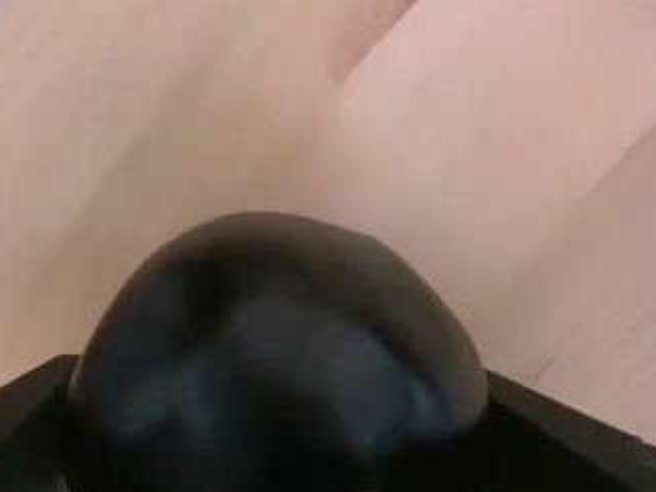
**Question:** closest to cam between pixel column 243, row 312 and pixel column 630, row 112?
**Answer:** pixel column 243, row 312

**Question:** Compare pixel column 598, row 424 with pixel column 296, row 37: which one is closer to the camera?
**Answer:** pixel column 598, row 424

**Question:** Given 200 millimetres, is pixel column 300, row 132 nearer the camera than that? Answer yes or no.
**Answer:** Yes

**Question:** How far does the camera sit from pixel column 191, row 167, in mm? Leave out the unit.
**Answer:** 115

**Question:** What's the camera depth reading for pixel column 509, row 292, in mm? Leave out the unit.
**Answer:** 126

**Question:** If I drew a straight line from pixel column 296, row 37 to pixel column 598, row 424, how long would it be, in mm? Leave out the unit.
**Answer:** 76

